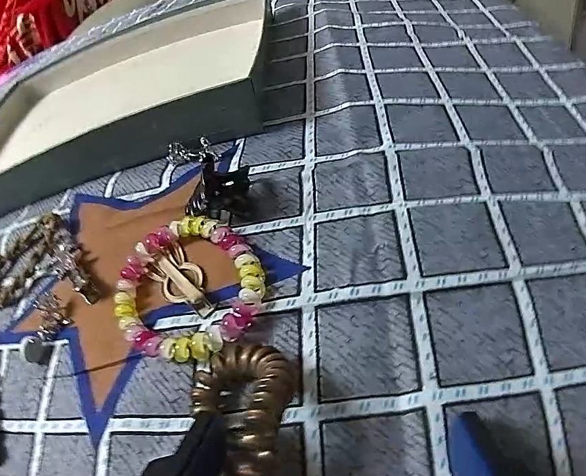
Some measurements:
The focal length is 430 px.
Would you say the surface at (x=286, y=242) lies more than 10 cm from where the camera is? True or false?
true

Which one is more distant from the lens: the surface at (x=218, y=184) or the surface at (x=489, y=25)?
the surface at (x=489, y=25)

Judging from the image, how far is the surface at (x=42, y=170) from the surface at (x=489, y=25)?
34.9 cm

